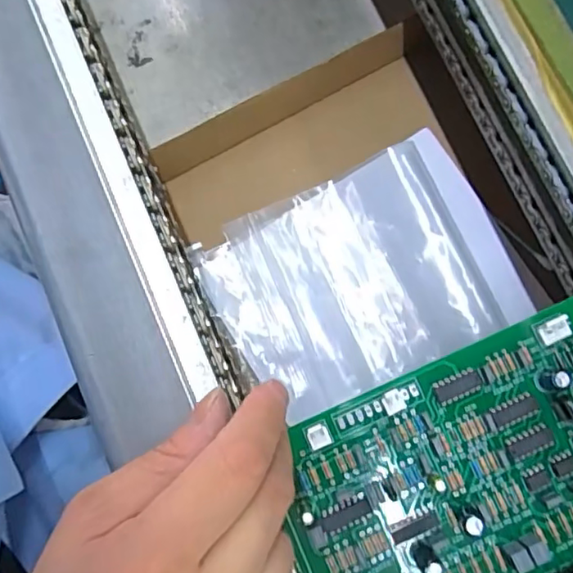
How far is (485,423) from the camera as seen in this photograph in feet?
0.721

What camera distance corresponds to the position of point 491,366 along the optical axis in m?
0.224

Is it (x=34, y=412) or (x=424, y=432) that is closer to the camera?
(x=424, y=432)

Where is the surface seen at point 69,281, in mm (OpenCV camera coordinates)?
(-83, -2, 230)

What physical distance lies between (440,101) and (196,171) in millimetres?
163

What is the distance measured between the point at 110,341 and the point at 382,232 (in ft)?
0.576

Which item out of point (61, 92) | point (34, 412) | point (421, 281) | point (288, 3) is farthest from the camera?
point (288, 3)

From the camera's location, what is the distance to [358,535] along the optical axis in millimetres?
217

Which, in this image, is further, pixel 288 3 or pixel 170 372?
pixel 288 3

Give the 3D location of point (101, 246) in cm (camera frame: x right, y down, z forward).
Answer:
(-7.1, -1.5, 23.0)

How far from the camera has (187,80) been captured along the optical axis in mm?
368

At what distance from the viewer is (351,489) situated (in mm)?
219

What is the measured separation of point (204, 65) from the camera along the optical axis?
0.368 meters

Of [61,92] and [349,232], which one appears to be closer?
[61,92]

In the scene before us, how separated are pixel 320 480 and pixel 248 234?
0.525 ft

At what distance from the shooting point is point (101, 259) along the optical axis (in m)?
0.229

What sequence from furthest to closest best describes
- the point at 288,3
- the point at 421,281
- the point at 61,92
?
1. the point at 288,3
2. the point at 421,281
3. the point at 61,92

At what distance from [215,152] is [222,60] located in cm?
6.4

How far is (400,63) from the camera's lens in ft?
1.158

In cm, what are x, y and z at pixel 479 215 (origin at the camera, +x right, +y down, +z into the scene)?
(11.8, -4.3, 34.4)

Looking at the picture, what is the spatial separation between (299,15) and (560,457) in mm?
304

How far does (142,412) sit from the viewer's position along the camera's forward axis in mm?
217

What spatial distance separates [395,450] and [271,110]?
8.32 inches
